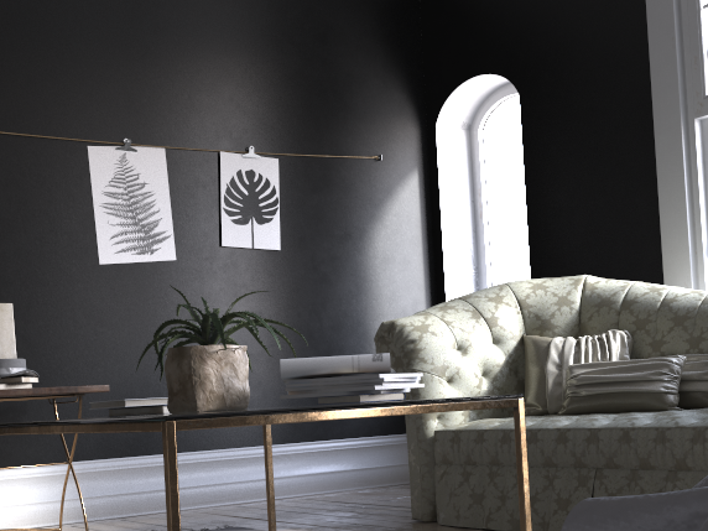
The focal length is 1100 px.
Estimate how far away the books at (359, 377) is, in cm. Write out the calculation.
Edge pixels: (294, 378), (422, 377)
Physical size ≈ 37.9 cm
Apparent size = √((422 - 294)² + (378 - 377)²) = 128 px
Distance from the camera = focal length × physical size / apparent size = 1100 × 37.9 / 128 = 325.7 cm
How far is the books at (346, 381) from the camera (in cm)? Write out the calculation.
Edge pixels: (287, 381), (421, 379)
Physical size ≈ 39.8 cm
Apparent size = √((421 - 287)² + (381 - 379)²) = 134 px
Distance from the camera = focal length × physical size / apparent size = 1100 × 39.8 / 134 = 326.7 cm
